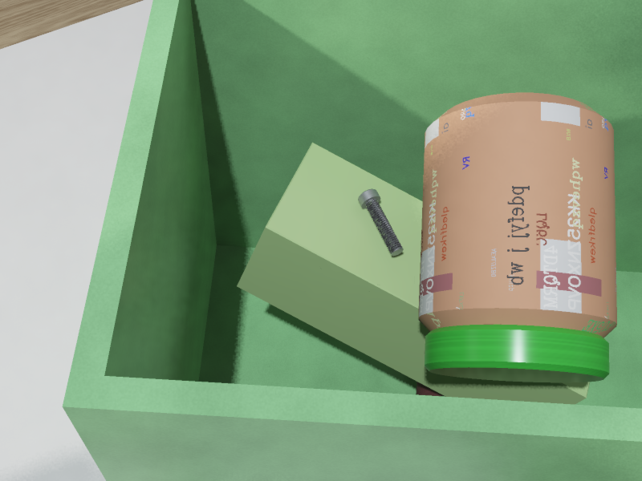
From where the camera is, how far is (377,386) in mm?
472

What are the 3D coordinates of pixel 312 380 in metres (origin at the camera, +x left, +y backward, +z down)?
(0.005, -0.472, 0.080)

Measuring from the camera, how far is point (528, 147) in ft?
0.963

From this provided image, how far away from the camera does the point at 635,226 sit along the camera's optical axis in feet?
1.571

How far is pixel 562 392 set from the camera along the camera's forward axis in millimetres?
357

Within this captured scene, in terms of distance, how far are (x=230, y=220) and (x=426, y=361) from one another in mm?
213

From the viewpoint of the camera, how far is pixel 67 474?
439 millimetres

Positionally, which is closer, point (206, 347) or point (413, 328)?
point (413, 328)

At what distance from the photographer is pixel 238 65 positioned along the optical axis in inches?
15.03

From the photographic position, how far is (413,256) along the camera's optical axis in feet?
1.186

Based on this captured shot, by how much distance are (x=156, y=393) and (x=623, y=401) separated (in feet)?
1.083

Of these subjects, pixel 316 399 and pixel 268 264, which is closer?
pixel 316 399

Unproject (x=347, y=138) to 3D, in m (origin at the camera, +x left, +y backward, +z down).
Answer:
(-0.014, -0.423, -0.053)

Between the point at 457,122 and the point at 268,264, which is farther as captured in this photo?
the point at 268,264

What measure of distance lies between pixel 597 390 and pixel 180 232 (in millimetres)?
266

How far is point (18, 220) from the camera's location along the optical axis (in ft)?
1.715

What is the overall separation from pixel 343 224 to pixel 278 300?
5.5cm
